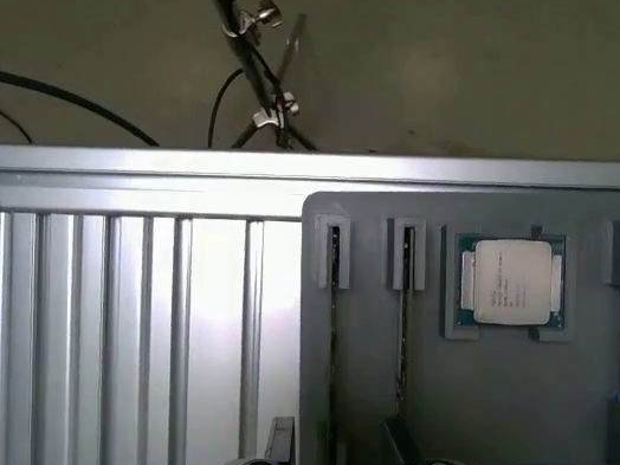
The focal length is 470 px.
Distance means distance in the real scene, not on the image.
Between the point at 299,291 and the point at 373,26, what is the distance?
40.14 inches

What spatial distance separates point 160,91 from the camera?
111.7cm

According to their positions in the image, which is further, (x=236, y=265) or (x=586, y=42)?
(x=586, y=42)

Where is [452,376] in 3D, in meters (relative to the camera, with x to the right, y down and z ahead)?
(0.075, 0.076, 0.241)

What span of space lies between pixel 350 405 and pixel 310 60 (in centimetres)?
100.2

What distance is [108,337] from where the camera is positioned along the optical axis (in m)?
0.251

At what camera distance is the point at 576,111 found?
1.105 metres

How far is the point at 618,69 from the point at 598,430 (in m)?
1.145

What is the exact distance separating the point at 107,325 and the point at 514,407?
22.3 cm

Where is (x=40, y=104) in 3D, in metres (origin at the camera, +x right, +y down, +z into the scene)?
(-0.662, -0.314, 1.142)

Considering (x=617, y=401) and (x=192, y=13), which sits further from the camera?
(x=192, y=13)

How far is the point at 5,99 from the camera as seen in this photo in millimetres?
1144

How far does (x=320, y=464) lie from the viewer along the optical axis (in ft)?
0.764

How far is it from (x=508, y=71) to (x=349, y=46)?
1.234 feet

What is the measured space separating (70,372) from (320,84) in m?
0.973

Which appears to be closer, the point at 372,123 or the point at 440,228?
the point at 440,228

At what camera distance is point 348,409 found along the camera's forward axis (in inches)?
9.47

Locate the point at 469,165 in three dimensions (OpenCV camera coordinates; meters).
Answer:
(0.085, -0.036, 0.251)

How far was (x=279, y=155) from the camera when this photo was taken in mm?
255

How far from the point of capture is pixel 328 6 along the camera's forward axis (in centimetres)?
111.8

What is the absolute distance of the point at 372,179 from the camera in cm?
25.3
